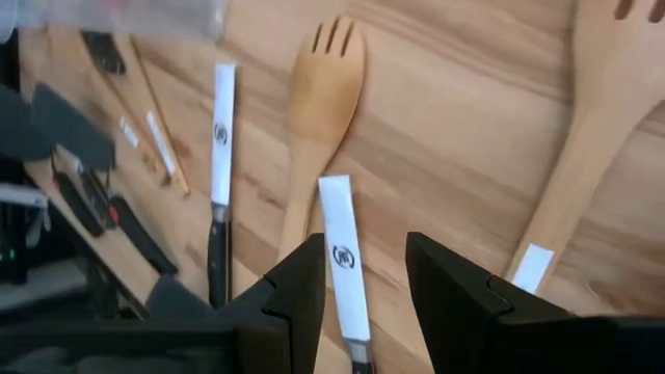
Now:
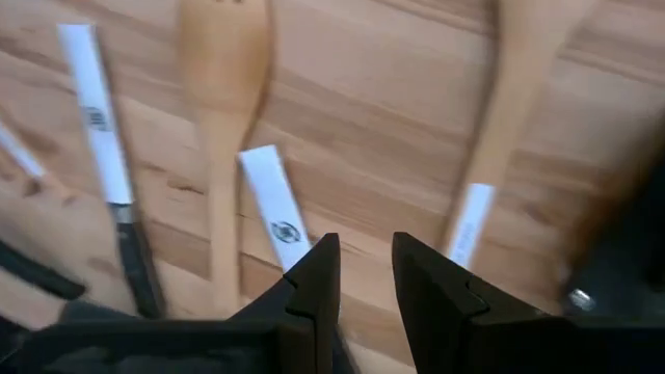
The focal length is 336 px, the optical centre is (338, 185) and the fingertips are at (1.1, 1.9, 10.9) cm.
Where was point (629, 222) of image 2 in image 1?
out of view
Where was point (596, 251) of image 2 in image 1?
out of view
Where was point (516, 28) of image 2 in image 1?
[590, 96]
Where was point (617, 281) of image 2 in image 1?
out of view
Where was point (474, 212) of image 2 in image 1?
[530, 275]
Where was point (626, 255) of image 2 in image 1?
out of view
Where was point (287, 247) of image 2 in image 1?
[341, 271]
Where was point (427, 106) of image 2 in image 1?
[494, 161]
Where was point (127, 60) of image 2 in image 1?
[253, 93]
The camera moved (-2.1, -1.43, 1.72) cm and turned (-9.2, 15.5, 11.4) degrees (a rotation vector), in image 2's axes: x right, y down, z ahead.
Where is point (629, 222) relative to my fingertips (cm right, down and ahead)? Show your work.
Same point in image 1: out of view, so can't triangulate
Depth by eye ~ 16.7 cm
Right of the camera ~ 14.7 cm
Down from the camera ~ 1.9 cm
From the fingertips = (right, down, depth) - fingertips = (14.7, 1.9, 16.7) - (1.1, 1.9, 10.9) = (13.6, 0.0, 5.8) cm
Would closing now pinch that exact spot? no
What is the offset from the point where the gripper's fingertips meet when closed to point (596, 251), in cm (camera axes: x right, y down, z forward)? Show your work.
Same point in image 1: out of view, so can't triangulate
Depth by eye ~ 17.3 cm
Right of the camera ~ 13.5 cm
Down from the camera ~ 3.5 cm
From the fingertips = (right, down, depth) - fingertips = (13.5, 3.5, 17.3) - (1.1, 1.9, 10.9) = (12.4, 1.6, 6.4) cm
Would closing now pinch that exact spot? no
